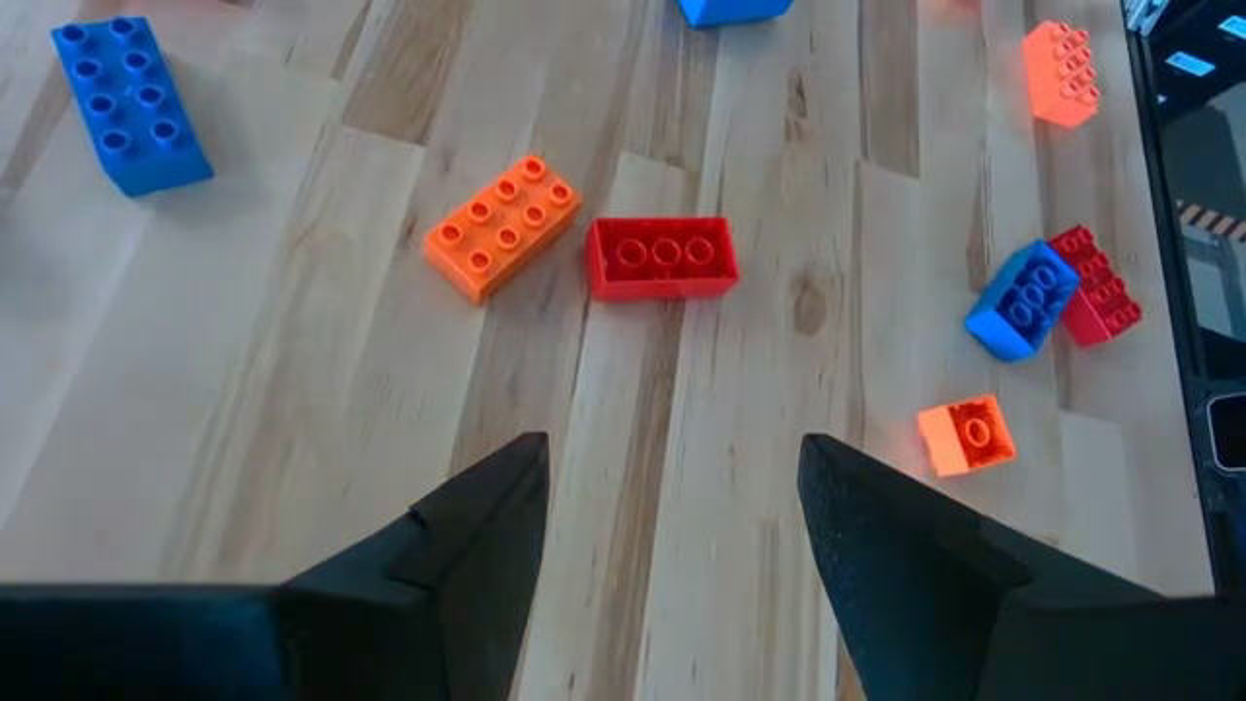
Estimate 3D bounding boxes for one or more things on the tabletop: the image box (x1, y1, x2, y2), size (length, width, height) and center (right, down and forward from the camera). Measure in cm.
- blue toy brick: [53, 18, 214, 197], [6.6, 3.3, 2.5], [-19.0, -9.4, 24.7] cm
- red toy brick: [586, 218, 740, 302], [7.0, 3.6, 2.5], [1.6, -3.8, 28.9] cm

